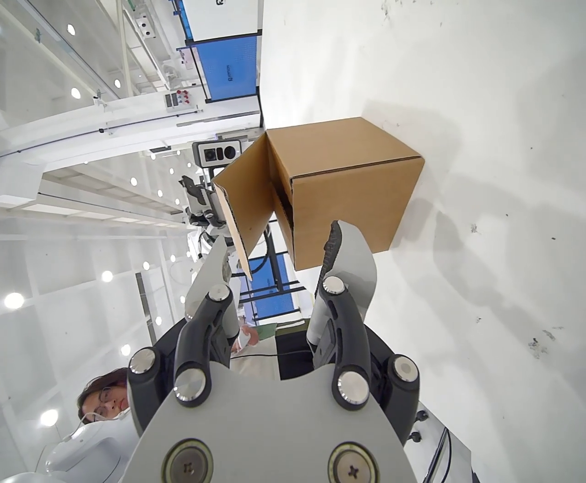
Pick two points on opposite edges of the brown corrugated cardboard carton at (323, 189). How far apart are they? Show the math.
Actual span ~ 12.4 cm
Edges: (224, 213), (422, 167)
Apparent span = sqrt((422 - 224)**2 + (213 - 167)**2) = 203 px
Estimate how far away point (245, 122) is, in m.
3.731
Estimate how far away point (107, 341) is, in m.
3.730
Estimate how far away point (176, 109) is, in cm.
339.0
